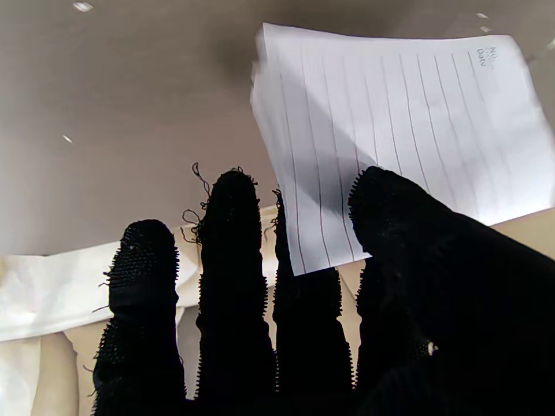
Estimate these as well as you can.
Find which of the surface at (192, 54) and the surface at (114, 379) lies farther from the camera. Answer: The surface at (192, 54) lies farther out.
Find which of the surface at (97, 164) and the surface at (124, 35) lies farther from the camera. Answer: The surface at (97, 164) lies farther out.
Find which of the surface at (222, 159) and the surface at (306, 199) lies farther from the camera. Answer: The surface at (222, 159) lies farther out.
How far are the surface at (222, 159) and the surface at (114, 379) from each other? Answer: ~21.6 centimetres
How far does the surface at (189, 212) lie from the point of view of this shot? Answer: It's roughly 43.2 centimetres from the lens.
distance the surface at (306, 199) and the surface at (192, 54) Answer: About 10.0 centimetres, straight-line.
